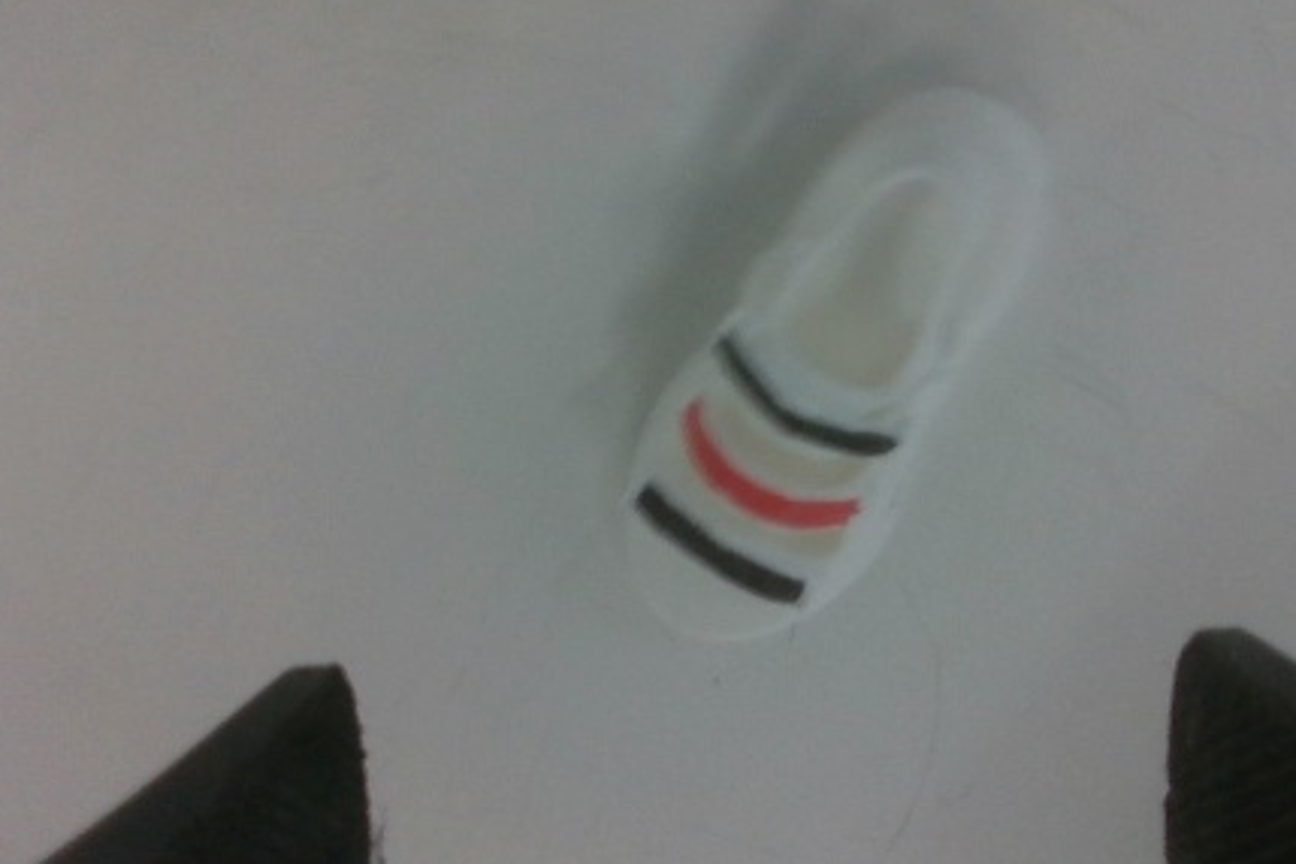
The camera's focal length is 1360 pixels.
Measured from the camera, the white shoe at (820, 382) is 26.0 centimetres away.
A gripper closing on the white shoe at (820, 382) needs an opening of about 4.6 centimetres.
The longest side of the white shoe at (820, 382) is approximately 12.8 centimetres.
